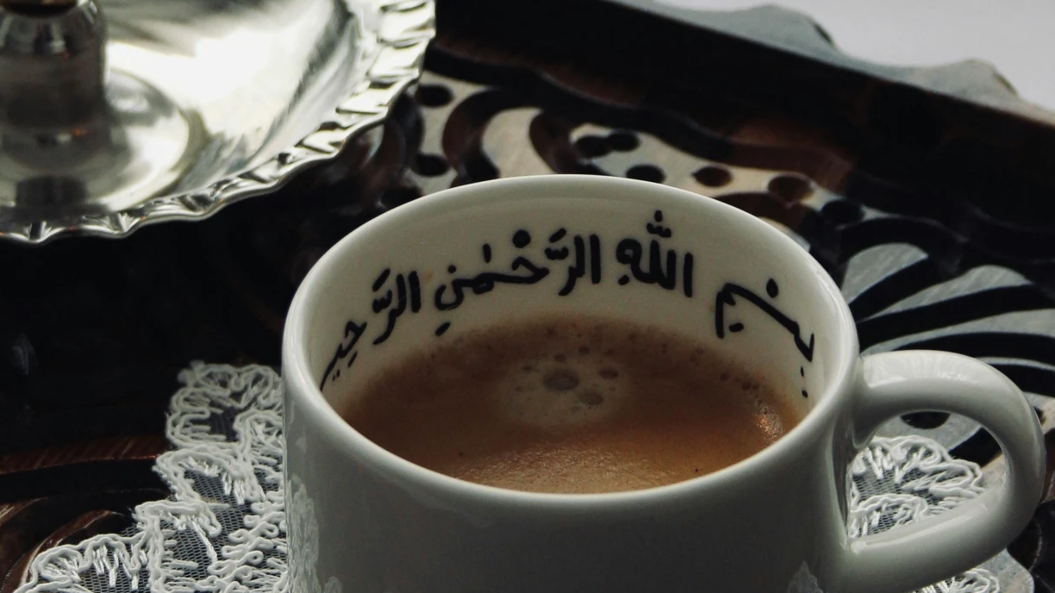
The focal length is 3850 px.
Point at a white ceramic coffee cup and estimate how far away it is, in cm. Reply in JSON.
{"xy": [628, 565], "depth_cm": 50.2}
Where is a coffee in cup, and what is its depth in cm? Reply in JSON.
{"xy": [569, 407], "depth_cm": 55.1}
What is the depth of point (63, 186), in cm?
62.8
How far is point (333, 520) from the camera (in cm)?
51.9
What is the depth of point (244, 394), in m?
0.60
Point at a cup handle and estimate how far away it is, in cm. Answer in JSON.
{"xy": [977, 514], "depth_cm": 53.6}
